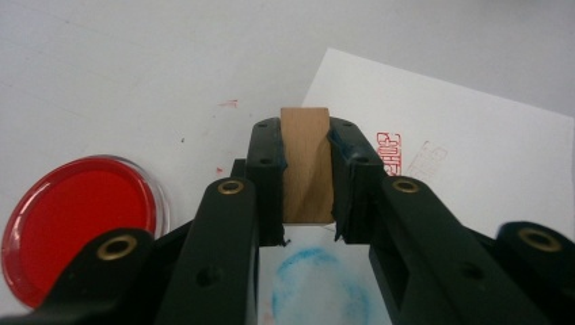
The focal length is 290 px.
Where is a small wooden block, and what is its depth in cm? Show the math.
Location: (308, 184)
Edges: (305, 109), (309, 223)
Size in the image = sqrt((309 - 305)^2 + (223 - 109)^2) = 114 px
Real size: about 4.0 cm
Depth = focal length * real size / size in the image = 290 * 4.0 / 114 = 10.2 cm
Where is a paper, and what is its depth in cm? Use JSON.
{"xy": [468, 140], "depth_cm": 16.0}
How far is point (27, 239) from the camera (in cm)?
14.5
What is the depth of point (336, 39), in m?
0.189
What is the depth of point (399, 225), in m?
0.067
